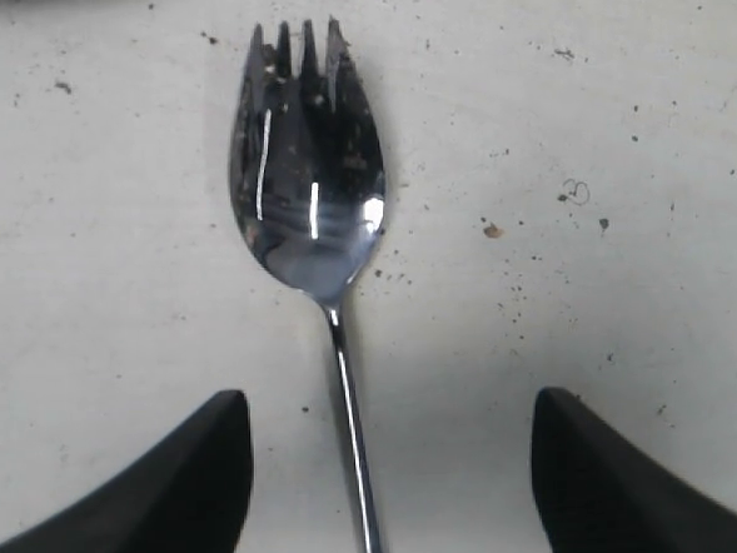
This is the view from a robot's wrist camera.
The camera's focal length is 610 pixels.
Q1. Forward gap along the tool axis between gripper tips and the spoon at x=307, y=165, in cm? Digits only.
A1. 3.8

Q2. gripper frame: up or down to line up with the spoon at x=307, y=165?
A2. up

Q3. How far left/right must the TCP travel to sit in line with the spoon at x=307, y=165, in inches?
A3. left: 0.8

